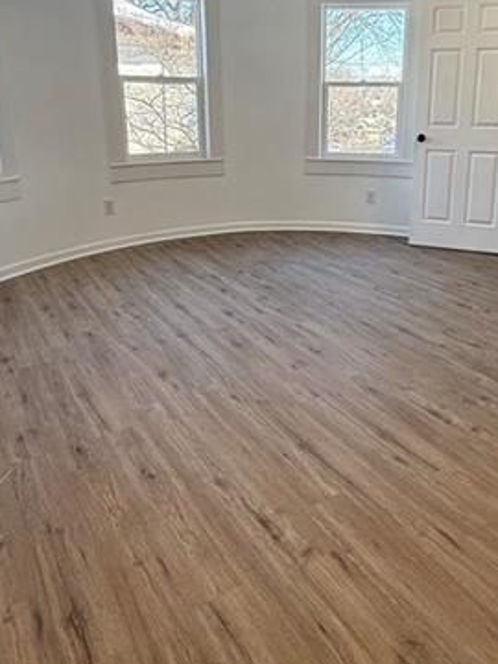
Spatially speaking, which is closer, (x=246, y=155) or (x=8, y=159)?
(x=8, y=159)

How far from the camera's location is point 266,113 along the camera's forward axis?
525cm

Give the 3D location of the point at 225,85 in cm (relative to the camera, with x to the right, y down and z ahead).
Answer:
(-21, -233, 505)

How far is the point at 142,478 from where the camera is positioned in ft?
7.36

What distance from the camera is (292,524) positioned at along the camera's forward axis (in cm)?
199

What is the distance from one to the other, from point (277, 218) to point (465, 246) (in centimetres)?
190

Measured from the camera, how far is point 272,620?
166 cm

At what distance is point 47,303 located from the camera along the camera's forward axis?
12.9 feet

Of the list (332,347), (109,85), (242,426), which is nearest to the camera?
(242,426)

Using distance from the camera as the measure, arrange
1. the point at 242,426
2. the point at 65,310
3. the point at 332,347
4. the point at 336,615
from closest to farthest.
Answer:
the point at 336,615, the point at 242,426, the point at 332,347, the point at 65,310

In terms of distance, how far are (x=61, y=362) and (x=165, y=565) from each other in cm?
156

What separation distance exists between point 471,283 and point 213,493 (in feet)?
9.31

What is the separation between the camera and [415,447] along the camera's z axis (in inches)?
91.6

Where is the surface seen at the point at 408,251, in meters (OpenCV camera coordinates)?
(1.46, -0.75, 4.94)

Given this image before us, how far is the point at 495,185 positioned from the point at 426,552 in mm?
3732

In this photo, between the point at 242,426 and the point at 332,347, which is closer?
the point at 242,426

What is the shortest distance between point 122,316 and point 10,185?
1.52 metres

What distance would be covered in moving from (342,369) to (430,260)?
7.17ft

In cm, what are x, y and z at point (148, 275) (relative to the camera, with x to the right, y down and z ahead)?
(-75, -48, 444)

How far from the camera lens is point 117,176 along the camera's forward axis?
4.92 metres

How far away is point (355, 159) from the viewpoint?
17.6 ft

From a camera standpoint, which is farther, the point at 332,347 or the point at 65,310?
the point at 65,310

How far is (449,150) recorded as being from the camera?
470cm
